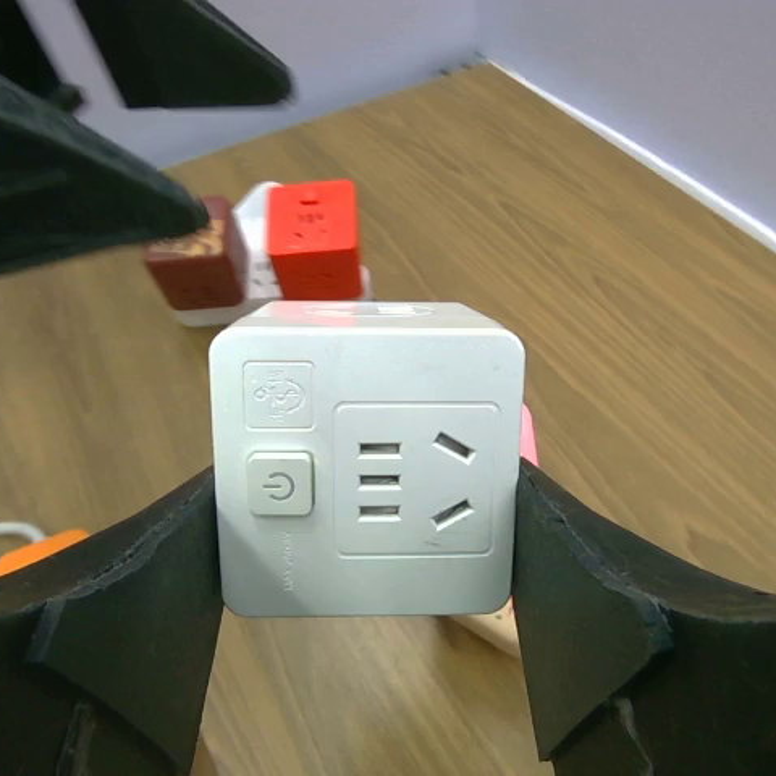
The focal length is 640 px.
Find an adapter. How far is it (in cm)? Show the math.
Pixel: (369, 416)
Edge pixels: (215, 459), (518, 459)
Size in the image = 518 - 215 = 303 px
Physical size ≈ 5.7 cm
Distance = focal length × physical size / size in the image = 640 × 5.7 / 303 = 12.0 cm
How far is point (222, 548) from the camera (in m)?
0.122
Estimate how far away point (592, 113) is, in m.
0.650
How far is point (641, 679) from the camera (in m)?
0.066
